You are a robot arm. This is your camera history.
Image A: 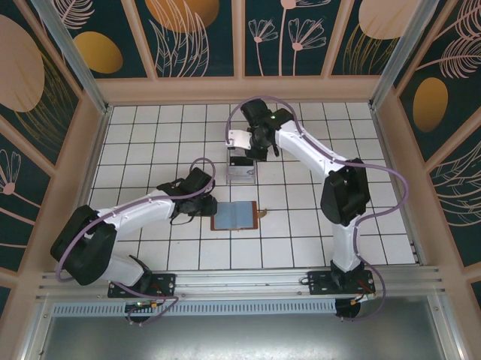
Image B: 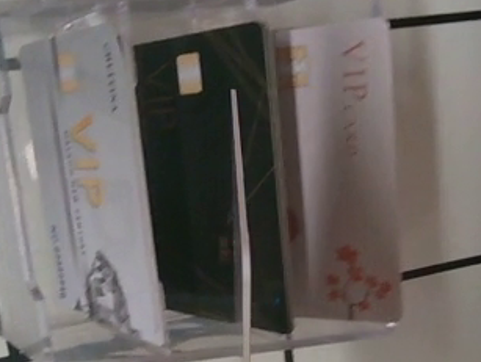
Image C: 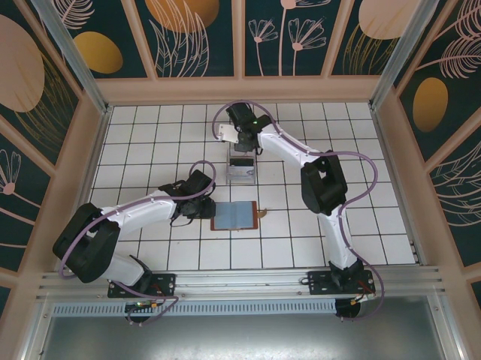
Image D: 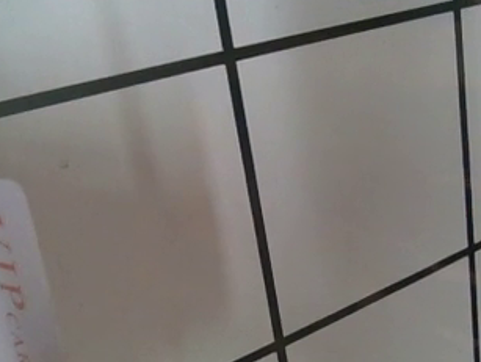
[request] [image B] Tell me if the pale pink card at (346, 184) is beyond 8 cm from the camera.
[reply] Yes.
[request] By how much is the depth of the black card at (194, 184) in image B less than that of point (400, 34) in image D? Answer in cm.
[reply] 4.2 cm.
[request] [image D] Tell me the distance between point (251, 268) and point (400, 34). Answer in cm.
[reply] 9.8 cm.
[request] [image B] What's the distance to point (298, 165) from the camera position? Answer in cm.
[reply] 18.1 cm.
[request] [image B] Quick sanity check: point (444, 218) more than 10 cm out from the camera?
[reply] Yes.
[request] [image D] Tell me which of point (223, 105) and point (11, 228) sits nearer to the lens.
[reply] Point (11, 228).
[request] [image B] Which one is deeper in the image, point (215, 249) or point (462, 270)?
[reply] Point (462, 270).
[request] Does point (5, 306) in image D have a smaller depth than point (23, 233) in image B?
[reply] Yes.
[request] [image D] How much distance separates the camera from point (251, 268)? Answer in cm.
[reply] 20.4 cm.
